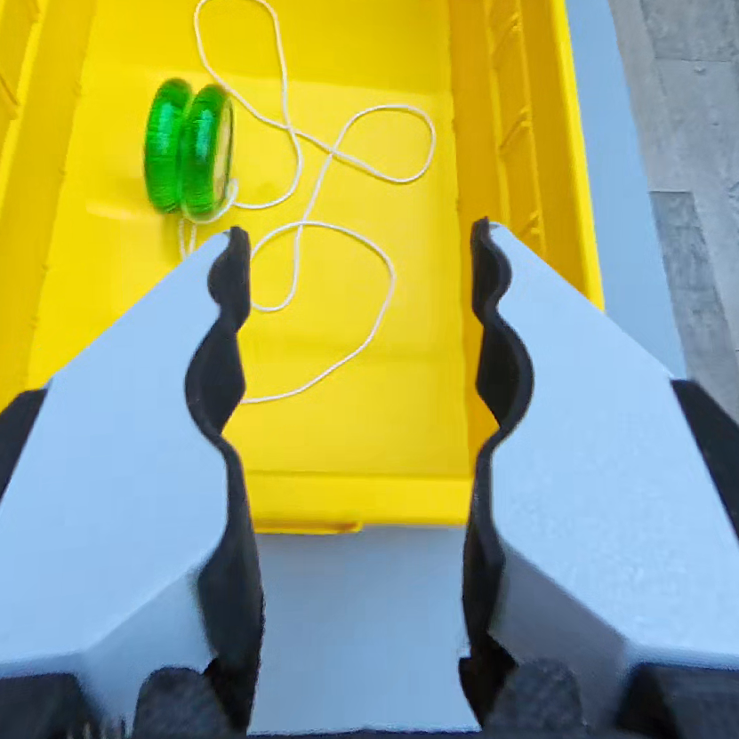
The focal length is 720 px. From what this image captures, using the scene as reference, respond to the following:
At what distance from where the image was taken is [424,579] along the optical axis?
0.296 meters

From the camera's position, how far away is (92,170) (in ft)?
1.032

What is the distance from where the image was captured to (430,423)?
0.310 meters

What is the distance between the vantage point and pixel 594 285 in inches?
8.88

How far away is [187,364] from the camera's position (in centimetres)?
9.7

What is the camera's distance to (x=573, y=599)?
6.9 cm

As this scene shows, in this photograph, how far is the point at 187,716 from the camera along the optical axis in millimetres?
61
